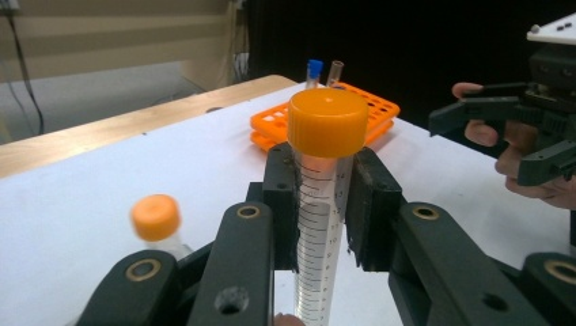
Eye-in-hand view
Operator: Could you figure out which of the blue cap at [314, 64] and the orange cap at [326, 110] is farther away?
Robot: The blue cap
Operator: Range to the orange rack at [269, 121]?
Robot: 38.9 cm
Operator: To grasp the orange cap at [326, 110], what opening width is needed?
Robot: 2.2 cm
